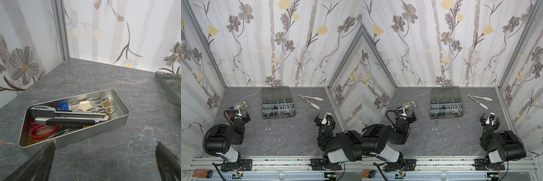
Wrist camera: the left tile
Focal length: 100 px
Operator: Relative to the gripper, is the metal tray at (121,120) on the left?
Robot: nope
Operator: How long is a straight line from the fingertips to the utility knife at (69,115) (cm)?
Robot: approx 13.3 cm
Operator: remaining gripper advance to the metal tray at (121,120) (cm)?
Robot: Around 10.0 cm to go.
